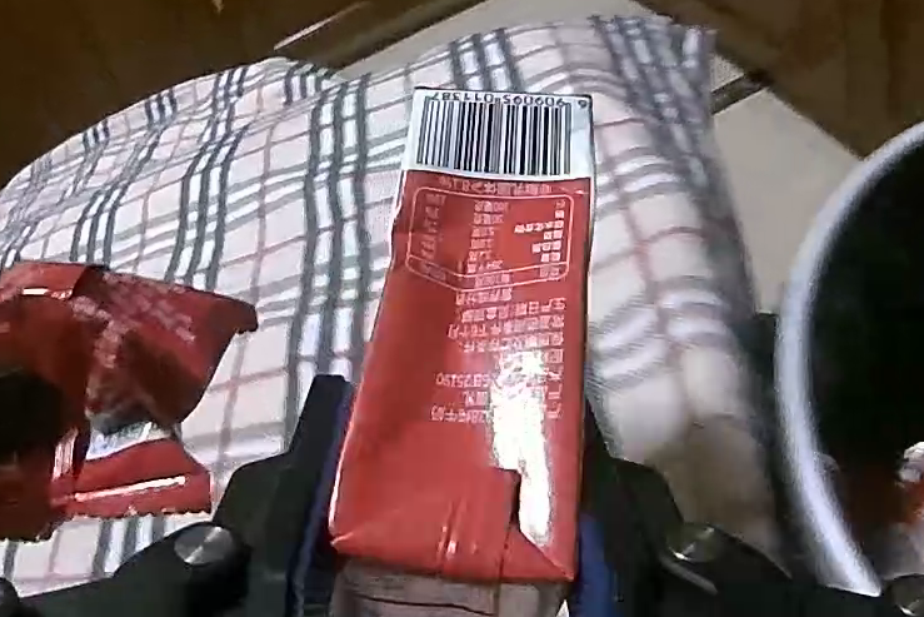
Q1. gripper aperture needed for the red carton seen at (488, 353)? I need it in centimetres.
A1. 3.0 centimetres.

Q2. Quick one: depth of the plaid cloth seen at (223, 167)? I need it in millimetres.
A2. 404 millimetres.

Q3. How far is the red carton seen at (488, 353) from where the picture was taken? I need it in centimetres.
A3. 10.2 centimetres.

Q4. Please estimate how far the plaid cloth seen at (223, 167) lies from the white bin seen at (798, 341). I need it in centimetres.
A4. 31.6 centimetres.

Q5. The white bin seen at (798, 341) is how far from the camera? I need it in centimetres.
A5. 16.5 centimetres.

